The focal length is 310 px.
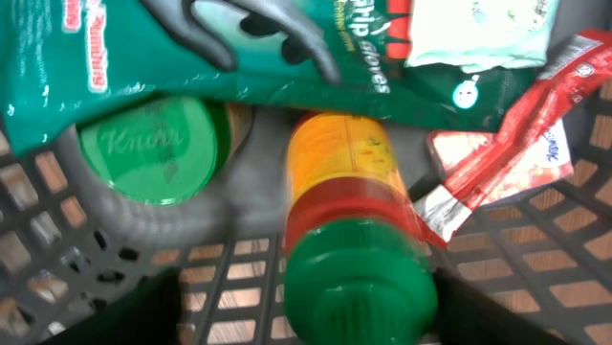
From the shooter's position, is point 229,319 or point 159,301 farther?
point 229,319

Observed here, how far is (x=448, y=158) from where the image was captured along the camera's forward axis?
0.198m

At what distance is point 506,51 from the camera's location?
0.160 metres

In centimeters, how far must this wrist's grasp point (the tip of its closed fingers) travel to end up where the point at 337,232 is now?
2.3

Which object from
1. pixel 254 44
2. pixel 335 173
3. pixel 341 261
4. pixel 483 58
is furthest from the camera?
pixel 483 58

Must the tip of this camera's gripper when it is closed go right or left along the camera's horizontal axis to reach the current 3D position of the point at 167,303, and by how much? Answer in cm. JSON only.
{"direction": "left", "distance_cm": 3.8}

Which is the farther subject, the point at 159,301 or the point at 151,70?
the point at 151,70

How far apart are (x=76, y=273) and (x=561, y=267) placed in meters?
0.297

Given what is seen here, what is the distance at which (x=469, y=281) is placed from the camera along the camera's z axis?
16.9 centimetres

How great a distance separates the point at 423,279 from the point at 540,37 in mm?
156

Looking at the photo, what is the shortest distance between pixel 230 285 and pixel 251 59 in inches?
5.57

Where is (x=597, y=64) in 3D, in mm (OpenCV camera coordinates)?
(152, -57, 161)

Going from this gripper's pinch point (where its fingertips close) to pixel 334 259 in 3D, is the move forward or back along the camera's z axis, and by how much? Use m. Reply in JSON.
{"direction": "back", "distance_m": 0.017}

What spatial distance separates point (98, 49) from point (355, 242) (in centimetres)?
12.2

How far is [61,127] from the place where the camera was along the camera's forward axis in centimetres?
12.8

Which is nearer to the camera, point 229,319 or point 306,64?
point 306,64

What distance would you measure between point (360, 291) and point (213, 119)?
97mm

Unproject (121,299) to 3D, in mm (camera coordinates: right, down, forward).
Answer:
(-42, 29, 70)

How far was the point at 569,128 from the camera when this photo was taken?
20.2 cm

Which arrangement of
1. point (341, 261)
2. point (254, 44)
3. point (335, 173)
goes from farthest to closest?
point (254, 44)
point (335, 173)
point (341, 261)

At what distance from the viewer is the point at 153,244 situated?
25.3 cm

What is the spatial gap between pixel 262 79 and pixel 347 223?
76 mm

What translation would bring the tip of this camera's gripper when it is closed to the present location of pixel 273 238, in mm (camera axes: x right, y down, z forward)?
(-25, 15, 139)

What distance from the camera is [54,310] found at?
0.619 ft

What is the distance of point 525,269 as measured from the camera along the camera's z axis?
0.168m

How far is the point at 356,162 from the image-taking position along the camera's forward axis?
11.4cm

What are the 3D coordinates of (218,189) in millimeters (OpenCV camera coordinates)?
(-68, 12, 240)
